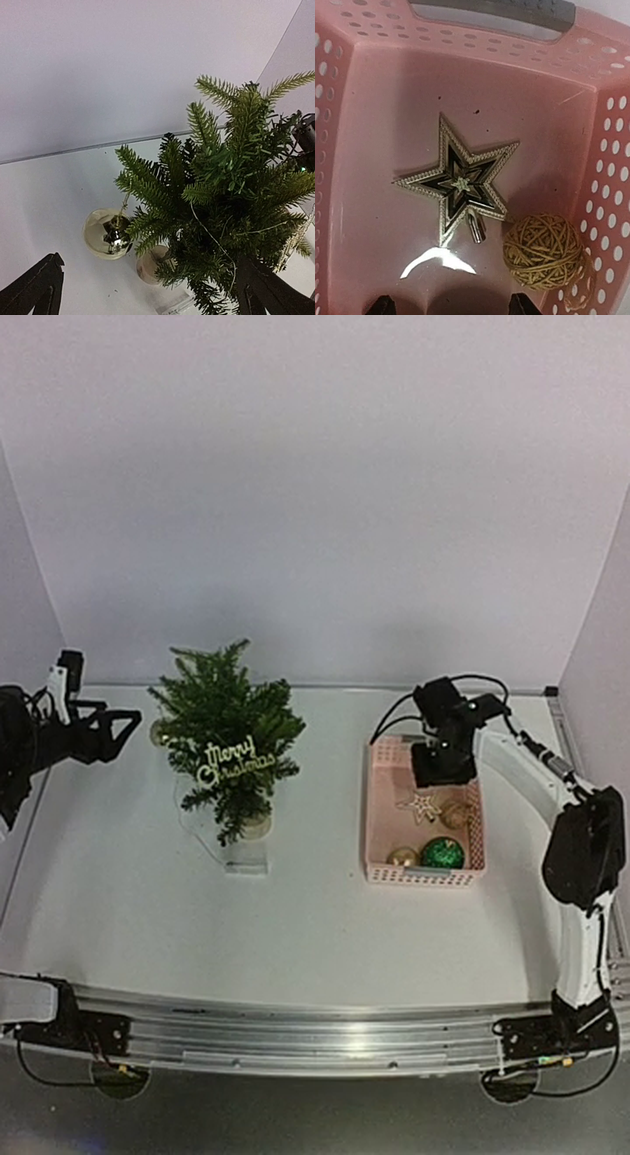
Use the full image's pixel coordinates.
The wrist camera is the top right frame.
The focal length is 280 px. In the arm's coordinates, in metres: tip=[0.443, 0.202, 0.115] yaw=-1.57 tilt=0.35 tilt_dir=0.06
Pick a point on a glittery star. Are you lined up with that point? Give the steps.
Glittery star: at (460, 183)
Going straight down, the gripper lands at: (456, 221)
Error right in the image ≈ 0.004 m
Error up in the image ≈ 0.029 m
Image right, in the arm's axes = (cos(yaw), sin(yaw)) = (cos(-1.57), sin(-1.57)) = (0.001, -1.000)
Image up, in the arm's axes = (-sin(yaw), cos(yaw)) = (1.000, 0.001)
Move = error right × image right + error up × image up = 0.004 × (0.001, -1.000) + 0.029 × (1.000, 0.001) = (0.029, -0.004) m
Target = tip + move = (0.443, 0.202) + (0.029, -0.004) = (0.472, 0.198) m
Length of the move = √(0.029² + (-0.004)²) = 0.029 m
Lined up (within 0.02 m)? 0.029 ≥ 0.02, so no
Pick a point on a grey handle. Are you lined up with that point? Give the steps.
Grey handle: at (488, 1)
Going straight down, the gripper lands at: (456, 221)
Error right in the image ≈ 0.018 m
Error up in the image ≈ 0.123 m
Image right, in the arm's axes = (cos(yaw), sin(yaw)) = (cos(-1.57), sin(-1.57)) = (0.001, -1.000)
Image up, in the arm's axes = (-sin(yaw), cos(yaw)) = (1.000, 0.001)
Move = error right × image right + error up × image up = 0.018 × (0.001, -1.000) + 0.123 × (1.000, 0.001) = (0.123, -0.018) m
Target = tip + move = (0.443, 0.202) + (0.123, -0.018) = (0.566, 0.184) m
Length of the move = √(0.123² + (-0.018)²) = 0.124 m
Lined up (within 0.02 m)? 0.124 ≥ 0.02, so no
